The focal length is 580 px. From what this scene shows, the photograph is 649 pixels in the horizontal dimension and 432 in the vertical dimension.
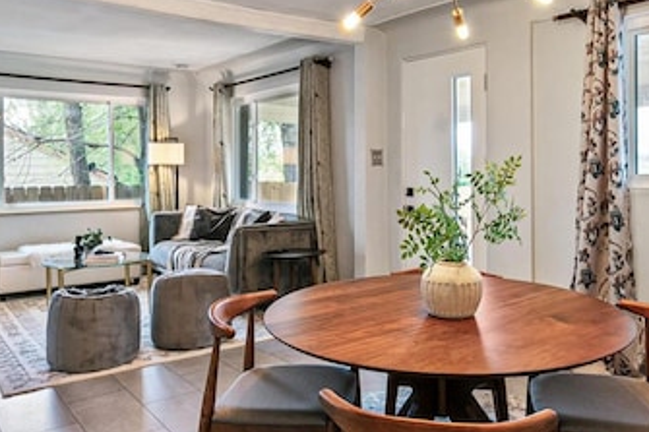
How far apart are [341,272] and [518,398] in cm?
238

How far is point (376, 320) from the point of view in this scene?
6.29 feet

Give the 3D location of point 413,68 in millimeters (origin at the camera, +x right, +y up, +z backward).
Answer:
(717, 1174, -4490)

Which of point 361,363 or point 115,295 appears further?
point 115,295

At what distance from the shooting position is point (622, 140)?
9.91 feet

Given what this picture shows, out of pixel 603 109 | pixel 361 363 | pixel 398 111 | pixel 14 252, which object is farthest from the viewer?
pixel 14 252

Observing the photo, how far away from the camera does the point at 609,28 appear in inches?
119

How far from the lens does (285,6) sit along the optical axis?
162 inches

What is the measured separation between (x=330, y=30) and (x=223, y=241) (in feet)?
8.34

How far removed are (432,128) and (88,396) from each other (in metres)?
2.86

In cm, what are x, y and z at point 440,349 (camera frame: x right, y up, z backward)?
(33, -37, -161)

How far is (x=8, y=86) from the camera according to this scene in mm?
6298

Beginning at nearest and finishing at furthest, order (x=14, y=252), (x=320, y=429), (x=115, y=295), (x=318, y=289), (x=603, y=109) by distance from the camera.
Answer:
(x=320, y=429) < (x=318, y=289) < (x=603, y=109) < (x=115, y=295) < (x=14, y=252)

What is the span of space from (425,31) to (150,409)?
3166 mm

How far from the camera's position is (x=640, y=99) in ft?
10.2

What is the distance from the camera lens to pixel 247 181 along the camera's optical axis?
6755 mm

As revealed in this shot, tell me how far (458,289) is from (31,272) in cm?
510

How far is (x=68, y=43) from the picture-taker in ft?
18.7

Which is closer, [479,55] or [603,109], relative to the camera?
[603,109]

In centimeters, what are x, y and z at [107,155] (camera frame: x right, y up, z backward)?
(-254, 72, -700)

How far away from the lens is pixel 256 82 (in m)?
6.32

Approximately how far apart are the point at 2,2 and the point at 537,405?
4.47 m

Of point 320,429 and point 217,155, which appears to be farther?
point 217,155
